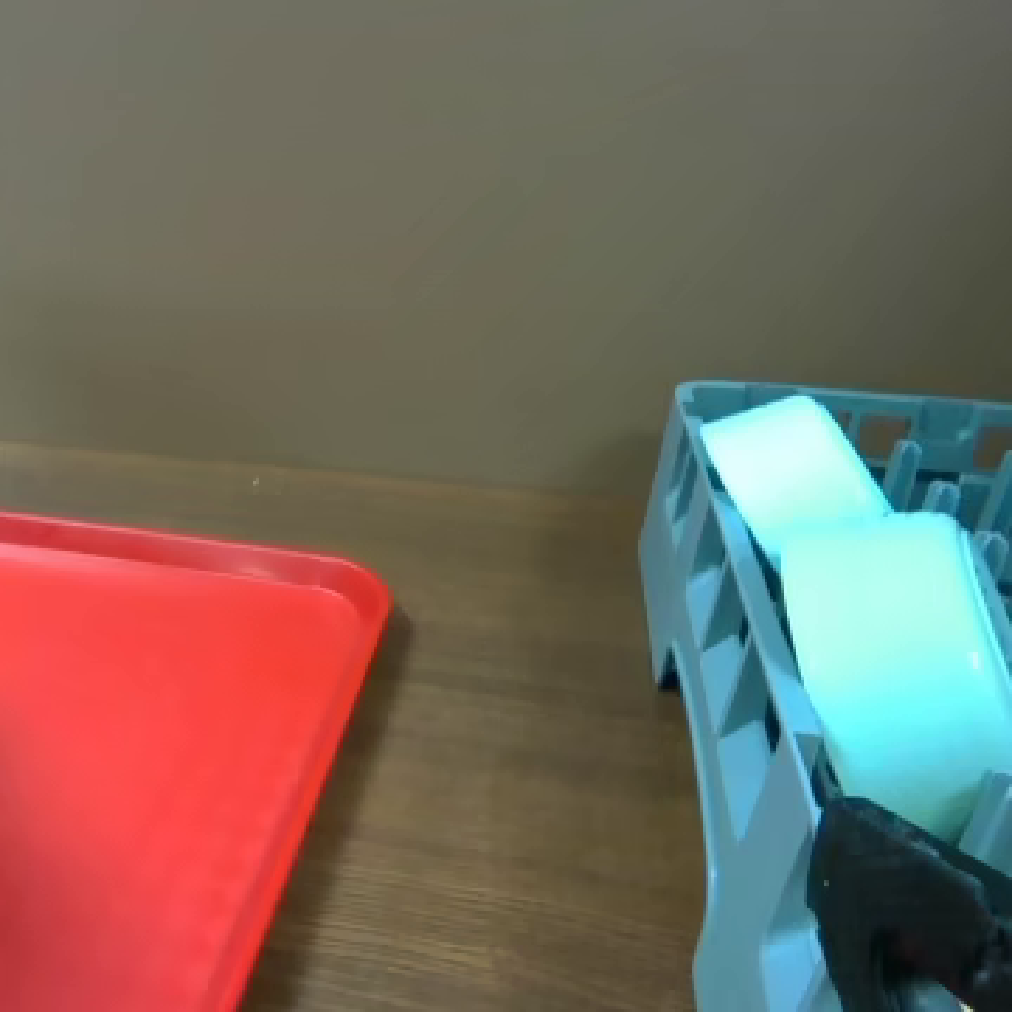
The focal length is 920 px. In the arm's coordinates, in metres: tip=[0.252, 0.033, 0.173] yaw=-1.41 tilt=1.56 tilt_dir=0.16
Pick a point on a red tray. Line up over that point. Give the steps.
Red tray: at (85, 676)
Where the gripper would land: below the picture
Offset right in the picture ≈ -0.133 m
Offset up in the picture ≈ 0.275 m
Picture right, in the arm's axes = (cos(yaw), sin(yaw)) = (cos(-1.41), sin(-1.41)) = (0.160, -0.987)
Picture up, in the arm's axes = (-sin(yaw), cos(yaw)) = (0.987, 0.160)
Move = offset right · picture right + offset up · picture up = -0.133 · (0.160, -0.987) + 0.275 · (0.987, 0.160) = (0.250, 0.175) m
Goal = tip + move = (0.252, 0.033) + (0.250, 0.175) = (0.502, 0.208) m
Length of the move = √(0.250² + 0.175²) = 0.305 m
Lined up before the move (within 0.02 m)? 0.305 ≥ 0.02, so no
